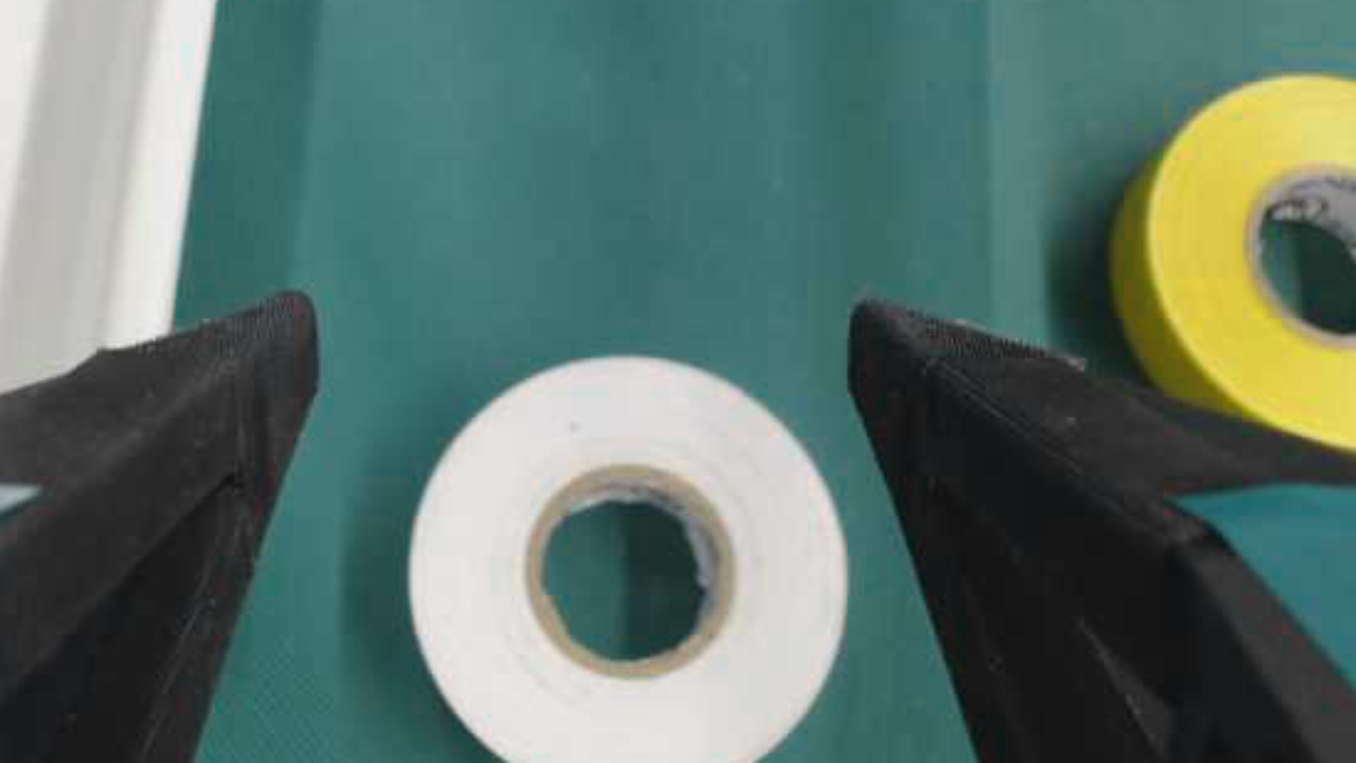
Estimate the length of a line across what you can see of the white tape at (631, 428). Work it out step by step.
Real size: about 7.6 cm
Edges: (408, 577), (845, 577)
Apparent size = 845 - 408 = 437 px
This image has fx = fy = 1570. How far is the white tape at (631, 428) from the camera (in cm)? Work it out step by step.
Depth = focal length * real size / apparent size = 1570 * 7.6 / 437 = 27.3 cm
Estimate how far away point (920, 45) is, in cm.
32.9
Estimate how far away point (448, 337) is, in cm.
30.3
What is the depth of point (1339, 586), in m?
0.088
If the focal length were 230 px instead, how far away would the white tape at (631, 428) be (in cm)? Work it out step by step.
Depth = focal length * real size / apparent size = 230 * 7.6 / 437 = 4.0 cm
